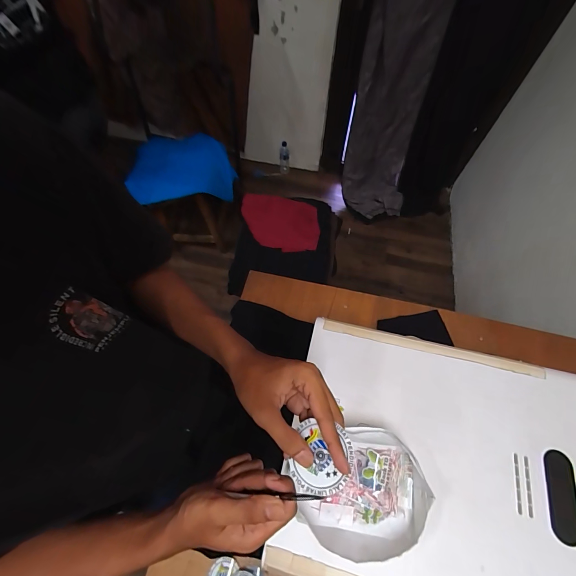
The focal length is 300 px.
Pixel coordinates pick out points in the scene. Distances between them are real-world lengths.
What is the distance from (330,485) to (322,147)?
80.65 inches

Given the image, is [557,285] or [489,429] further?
[557,285]

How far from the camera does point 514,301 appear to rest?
4.758 ft

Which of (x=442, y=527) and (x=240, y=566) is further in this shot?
(x=240, y=566)

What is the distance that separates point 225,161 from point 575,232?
5.226ft

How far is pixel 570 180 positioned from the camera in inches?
50.18

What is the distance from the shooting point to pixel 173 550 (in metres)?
0.29

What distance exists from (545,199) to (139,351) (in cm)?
179.5

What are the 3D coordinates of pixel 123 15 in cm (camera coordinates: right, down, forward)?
(-62.7, -103.8, 112.6)

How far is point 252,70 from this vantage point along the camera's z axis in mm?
1690

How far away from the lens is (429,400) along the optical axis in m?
0.52

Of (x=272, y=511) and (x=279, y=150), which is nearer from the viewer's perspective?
(x=272, y=511)

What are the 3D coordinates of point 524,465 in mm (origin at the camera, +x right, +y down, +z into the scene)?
(376, 284, 472)

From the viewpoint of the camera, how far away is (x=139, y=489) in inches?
15.03

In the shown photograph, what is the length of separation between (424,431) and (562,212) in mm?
1381

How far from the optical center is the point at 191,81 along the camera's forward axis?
140.2 centimetres

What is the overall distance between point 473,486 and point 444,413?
10.8 centimetres

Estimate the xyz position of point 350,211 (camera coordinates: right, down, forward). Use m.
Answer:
(0.413, -0.504, 1.944)

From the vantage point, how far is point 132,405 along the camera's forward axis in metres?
0.40

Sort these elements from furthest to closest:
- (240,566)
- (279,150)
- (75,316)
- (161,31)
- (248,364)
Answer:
(279,150) → (161,31) → (240,566) → (248,364) → (75,316)

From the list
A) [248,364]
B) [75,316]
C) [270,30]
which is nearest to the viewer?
[75,316]

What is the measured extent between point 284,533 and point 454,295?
5.145 feet

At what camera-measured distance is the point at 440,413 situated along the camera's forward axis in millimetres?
516
